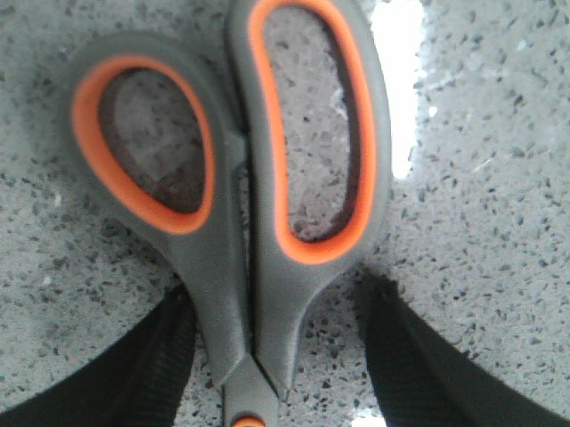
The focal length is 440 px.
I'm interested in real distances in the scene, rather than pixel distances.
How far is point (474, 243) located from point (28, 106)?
0.123m

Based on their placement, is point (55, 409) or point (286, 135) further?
point (286, 135)

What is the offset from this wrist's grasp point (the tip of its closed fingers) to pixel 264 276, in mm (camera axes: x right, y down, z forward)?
(-5, -12, -3)

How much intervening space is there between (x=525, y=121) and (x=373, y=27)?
4.6cm

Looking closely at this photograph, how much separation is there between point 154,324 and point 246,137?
1.88 inches

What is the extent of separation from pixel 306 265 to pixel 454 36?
6.8cm

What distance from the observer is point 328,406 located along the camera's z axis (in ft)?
0.446

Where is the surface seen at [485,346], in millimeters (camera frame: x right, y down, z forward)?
(59, 44, 130)

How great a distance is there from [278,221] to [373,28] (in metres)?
0.053

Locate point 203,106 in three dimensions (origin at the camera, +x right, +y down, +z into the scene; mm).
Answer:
(-19, -21, 103)

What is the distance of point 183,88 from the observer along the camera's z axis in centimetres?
10.3

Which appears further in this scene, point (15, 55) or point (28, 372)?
point (28, 372)

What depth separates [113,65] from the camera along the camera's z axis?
0.101m

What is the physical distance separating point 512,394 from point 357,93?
69 mm

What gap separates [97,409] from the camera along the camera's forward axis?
0.209 ft

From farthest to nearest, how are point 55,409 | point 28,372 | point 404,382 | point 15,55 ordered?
1. point 28,372
2. point 15,55
3. point 404,382
4. point 55,409

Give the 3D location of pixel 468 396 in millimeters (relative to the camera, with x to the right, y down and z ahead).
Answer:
(29, 32, 70)

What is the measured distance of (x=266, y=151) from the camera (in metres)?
0.107

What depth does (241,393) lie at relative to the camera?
12.6cm

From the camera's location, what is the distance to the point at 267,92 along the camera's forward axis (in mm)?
104

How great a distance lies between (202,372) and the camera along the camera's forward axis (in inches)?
5.25

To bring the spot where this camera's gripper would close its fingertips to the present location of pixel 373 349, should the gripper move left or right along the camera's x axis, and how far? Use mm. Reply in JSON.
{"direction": "right", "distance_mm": 23}

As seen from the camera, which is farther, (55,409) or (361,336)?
(361,336)

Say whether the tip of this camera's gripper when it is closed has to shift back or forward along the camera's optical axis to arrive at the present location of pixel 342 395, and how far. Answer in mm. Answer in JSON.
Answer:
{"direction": "forward", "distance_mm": 18}

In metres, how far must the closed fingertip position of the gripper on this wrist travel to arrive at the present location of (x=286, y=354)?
0.011

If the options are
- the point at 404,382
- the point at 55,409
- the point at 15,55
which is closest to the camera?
the point at 55,409

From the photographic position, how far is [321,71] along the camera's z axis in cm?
11.2
